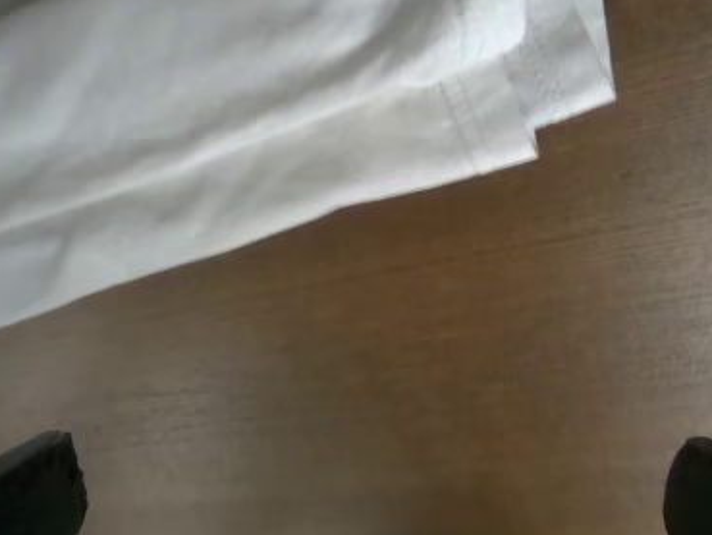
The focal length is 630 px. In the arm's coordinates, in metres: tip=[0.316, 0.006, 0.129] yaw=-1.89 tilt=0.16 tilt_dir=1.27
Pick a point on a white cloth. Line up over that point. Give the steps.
White cloth: at (99, 78)
Spot straight below the gripper: (442, 173)
Error right in the picture ≈ -0.124 m
Error up in the picture ≈ 0.030 m
Picture right, in the arm's axes = (cos(yaw), sin(yaw)) = (cos(-1.89), sin(-1.89)) = (-0.314, -0.949)
Picture up, in the arm's axes = (-sin(yaw), cos(yaw)) = (0.949, -0.314)
Move = error right · picture right + error up · picture up = -0.124 · (-0.314, -0.949) + 0.030 · (0.949, -0.314) = (0.067, 0.108) m
Target = tip + move = (0.316, 0.006) + (0.067, 0.108) = (0.383, 0.114) m
Length of the move = √(0.067² + 0.108²) = 0.127 m
Lined up already (within 0.02 m)? 0.127 ≥ 0.02, so no
